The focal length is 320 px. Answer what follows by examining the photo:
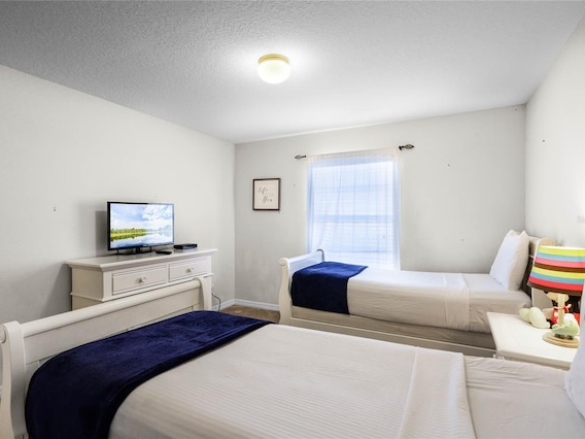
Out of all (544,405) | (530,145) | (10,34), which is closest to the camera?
(544,405)

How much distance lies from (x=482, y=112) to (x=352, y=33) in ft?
7.03

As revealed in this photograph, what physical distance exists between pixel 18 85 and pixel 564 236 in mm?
4100

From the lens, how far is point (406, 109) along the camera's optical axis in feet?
10.9

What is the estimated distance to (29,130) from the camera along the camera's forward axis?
243cm

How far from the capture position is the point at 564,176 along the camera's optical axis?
221cm

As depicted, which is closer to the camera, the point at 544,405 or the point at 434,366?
the point at 544,405

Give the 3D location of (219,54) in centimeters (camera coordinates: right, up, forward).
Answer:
(-51, 115, 218)

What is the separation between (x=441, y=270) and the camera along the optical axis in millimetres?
3554

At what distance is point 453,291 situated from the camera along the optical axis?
2.55 meters

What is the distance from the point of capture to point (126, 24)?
184 centimetres

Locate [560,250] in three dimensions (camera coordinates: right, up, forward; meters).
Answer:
(1.34, -0.16, 1.62)

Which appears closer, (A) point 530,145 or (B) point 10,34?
(B) point 10,34

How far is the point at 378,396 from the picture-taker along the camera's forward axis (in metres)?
1.12

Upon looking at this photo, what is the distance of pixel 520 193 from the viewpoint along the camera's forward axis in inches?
128

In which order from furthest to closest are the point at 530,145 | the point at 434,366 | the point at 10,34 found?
1. the point at 530,145
2. the point at 10,34
3. the point at 434,366

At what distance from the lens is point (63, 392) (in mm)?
1148

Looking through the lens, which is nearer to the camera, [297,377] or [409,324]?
[297,377]

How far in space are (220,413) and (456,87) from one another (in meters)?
3.00

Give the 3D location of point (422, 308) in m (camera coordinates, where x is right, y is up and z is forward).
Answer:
(1.04, -0.71, 2.55)

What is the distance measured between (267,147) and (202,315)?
3.04m

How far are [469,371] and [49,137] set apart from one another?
3258 mm

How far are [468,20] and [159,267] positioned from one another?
2.97 m
